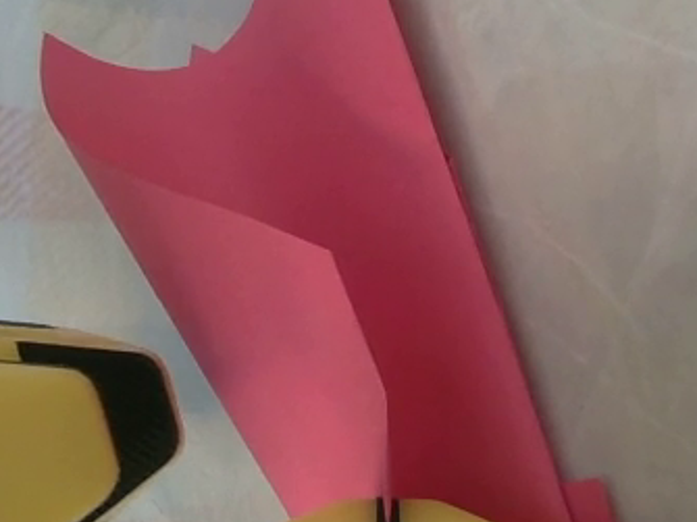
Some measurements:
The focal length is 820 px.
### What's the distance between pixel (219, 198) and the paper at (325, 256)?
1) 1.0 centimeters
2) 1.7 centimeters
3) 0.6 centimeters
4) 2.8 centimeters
4

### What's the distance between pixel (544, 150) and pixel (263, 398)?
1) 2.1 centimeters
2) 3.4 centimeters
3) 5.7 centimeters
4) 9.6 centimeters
3

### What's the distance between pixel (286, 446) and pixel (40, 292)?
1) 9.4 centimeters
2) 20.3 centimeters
2

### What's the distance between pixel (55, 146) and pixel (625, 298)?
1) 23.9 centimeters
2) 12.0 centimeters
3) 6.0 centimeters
1

